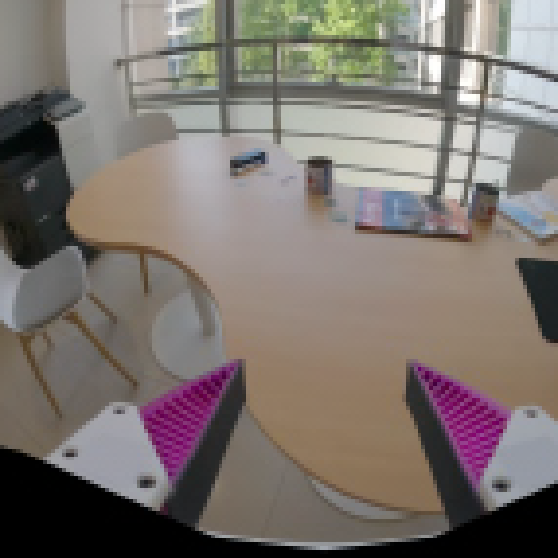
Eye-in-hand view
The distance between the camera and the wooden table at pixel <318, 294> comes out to 23.8 inches.
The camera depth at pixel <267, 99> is 81.5 inches.
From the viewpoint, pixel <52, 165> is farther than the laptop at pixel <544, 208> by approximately 28.1 inches.
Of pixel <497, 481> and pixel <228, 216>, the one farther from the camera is pixel <228, 216>.
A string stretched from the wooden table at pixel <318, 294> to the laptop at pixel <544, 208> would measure 29.7 inches.
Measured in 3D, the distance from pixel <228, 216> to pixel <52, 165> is 54.0 inches.
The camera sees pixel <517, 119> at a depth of 62.0 inches.
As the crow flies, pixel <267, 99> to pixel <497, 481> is 93.3 inches.
